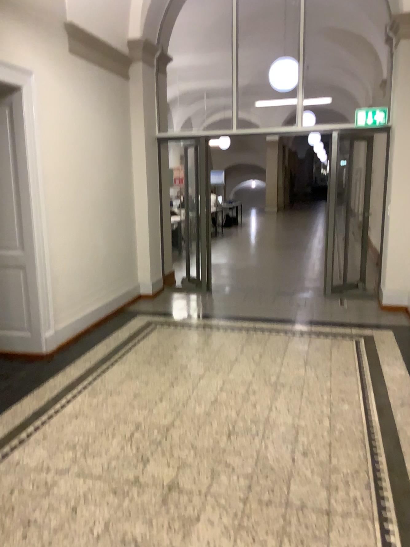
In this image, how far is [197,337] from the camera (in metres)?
4.68

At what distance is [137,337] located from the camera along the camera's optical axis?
4723 mm

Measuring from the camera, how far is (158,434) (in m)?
2.98

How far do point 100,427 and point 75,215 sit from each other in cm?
251

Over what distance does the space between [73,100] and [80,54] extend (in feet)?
1.69

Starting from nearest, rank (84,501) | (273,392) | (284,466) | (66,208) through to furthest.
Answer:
(84,501), (284,466), (273,392), (66,208)

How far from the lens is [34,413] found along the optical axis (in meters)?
3.25

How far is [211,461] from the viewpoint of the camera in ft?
8.82

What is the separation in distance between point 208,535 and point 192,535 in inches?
2.8

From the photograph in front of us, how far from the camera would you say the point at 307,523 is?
220 centimetres

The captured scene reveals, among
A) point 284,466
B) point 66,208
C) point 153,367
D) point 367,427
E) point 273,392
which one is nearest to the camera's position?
point 284,466

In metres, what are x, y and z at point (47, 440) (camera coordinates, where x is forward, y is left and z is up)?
(2.91, 0.94, -1.00)

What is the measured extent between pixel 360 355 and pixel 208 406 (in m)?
1.56

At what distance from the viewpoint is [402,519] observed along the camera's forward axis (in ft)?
7.34

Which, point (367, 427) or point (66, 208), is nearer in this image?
point (367, 427)

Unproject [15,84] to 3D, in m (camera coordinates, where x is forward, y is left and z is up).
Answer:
(3.96, 1.54, 1.54)

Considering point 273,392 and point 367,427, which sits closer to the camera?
point 367,427

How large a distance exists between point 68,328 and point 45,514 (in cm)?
263

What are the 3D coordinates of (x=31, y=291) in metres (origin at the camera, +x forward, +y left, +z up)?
(4.31, 1.53, -0.16)

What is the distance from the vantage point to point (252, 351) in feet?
14.2

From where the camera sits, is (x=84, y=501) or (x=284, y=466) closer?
(x=84, y=501)

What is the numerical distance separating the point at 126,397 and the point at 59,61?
3148mm

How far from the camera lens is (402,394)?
346 cm
